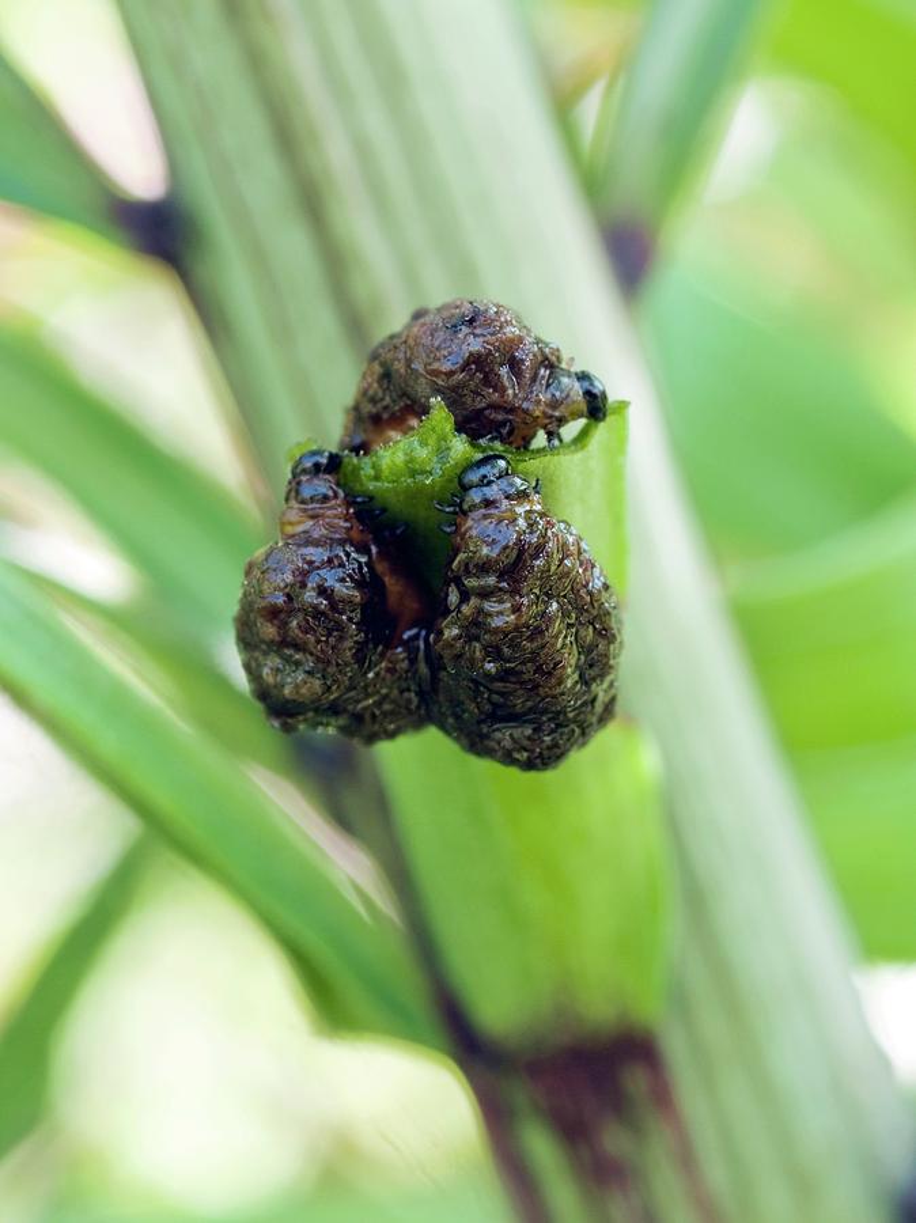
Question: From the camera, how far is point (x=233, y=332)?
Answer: 2.7 in or so.

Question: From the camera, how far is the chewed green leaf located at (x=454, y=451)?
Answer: 2.1 in or so.

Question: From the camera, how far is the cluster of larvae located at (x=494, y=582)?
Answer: 2.1 in or so.

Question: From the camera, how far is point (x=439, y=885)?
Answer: 2.6 in or so.

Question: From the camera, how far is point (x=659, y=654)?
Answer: 2.8 in or so.

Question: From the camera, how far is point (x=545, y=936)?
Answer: 2.6 in or so.

